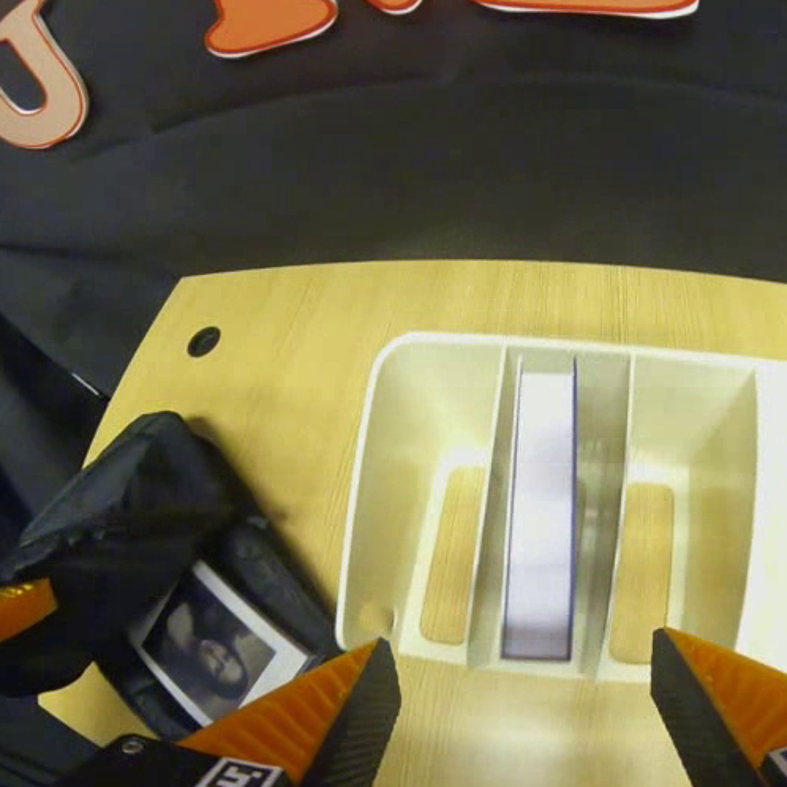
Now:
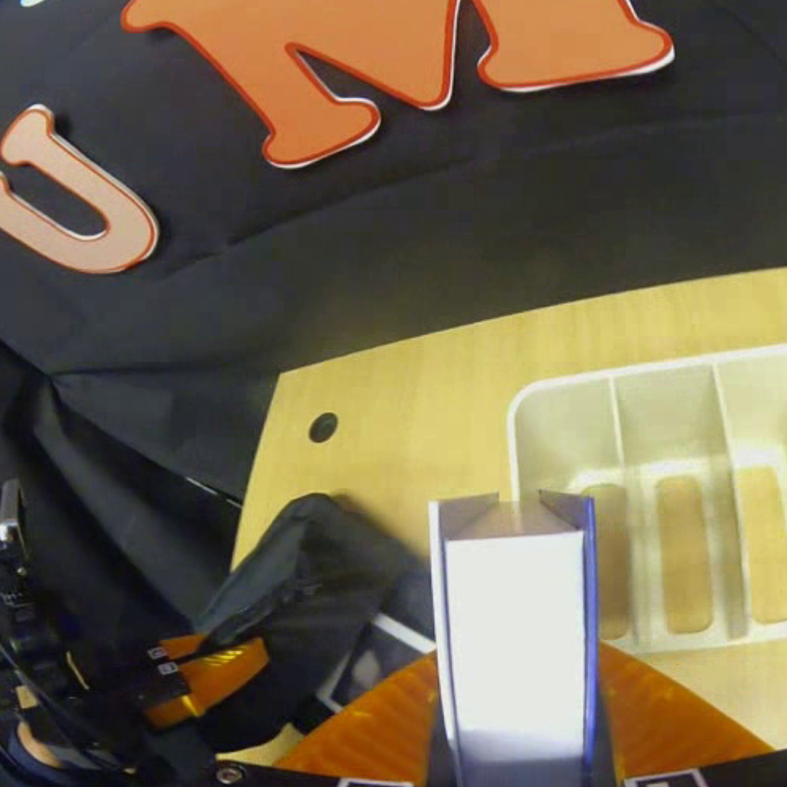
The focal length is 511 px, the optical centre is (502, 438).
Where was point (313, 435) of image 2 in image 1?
[192, 348]
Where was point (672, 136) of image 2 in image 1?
[666, 98]
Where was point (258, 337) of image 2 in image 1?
[165, 234]
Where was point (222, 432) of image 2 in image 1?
[109, 329]
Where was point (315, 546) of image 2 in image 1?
[152, 471]
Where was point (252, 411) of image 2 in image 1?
[143, 312]
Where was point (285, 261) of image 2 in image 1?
[204, 158]
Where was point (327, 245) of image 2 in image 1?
[250, 147]
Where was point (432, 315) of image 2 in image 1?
[346, 244]
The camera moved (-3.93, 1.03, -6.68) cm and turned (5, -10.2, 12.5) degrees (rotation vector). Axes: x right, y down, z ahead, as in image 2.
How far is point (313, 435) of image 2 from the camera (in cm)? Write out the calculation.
Same point in image 1: (192, 348)
Lens distortion: too large to triangulate
Estimated depth ≈ 75.0 cm
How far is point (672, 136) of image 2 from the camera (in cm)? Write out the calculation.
Same point in image 1: (666, 98)
Lens distortion: too large to triangulate
Estimated depth ≈ 37.5 cm
